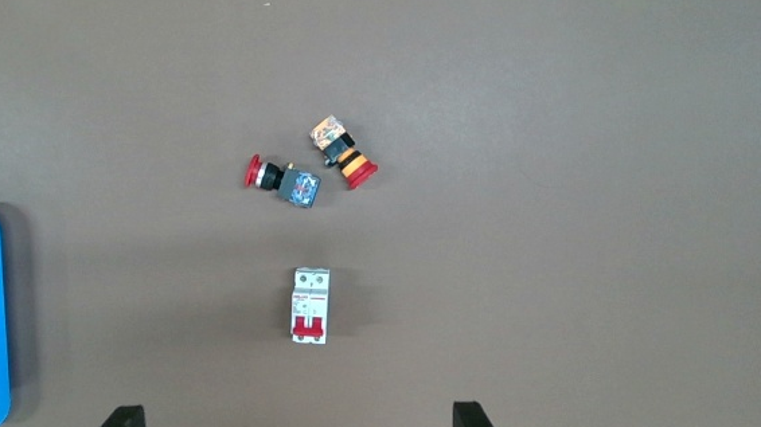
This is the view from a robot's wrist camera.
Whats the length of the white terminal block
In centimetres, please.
7.8
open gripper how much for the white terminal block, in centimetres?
3.6
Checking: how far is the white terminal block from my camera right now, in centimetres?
54.8
